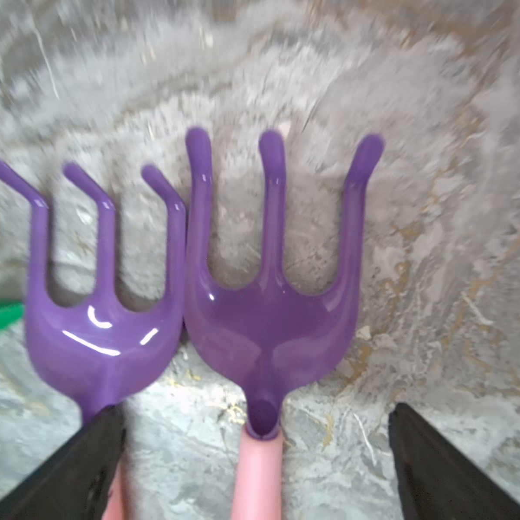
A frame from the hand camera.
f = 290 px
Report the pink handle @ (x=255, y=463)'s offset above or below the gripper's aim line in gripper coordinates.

0.030 m down

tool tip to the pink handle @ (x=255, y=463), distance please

0.031 m

